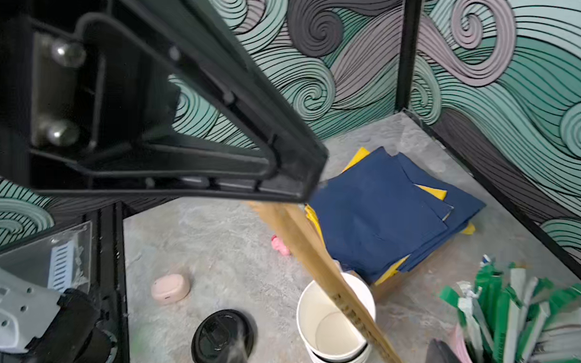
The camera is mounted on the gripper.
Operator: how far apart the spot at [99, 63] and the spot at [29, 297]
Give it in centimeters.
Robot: It's about 43.5 centimeters.
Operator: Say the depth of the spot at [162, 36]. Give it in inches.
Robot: About 3.2 inches.
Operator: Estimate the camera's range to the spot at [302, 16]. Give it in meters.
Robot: Depth: 0.647 meters.
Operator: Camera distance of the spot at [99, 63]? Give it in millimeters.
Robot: Somewhere near 88 millimeters.
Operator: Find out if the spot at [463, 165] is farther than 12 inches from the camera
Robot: yep
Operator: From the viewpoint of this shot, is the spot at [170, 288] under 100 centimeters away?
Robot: yep
